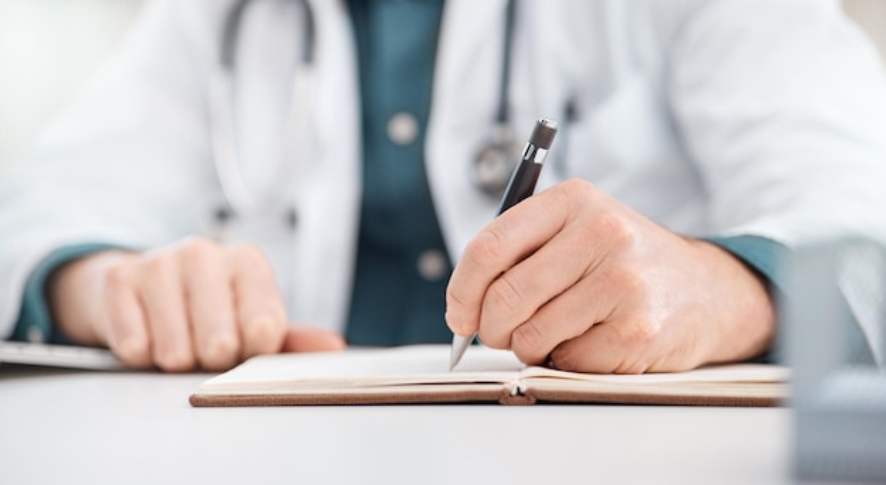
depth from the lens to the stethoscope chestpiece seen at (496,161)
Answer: 125.8 cm
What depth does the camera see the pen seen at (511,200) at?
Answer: 84.1 cm
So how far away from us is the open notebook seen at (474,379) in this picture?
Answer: 80.1 cm
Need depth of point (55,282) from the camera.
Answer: 113.6 cm
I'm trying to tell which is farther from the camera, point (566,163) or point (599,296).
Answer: point (566,163)
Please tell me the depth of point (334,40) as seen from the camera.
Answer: 133.3 cm
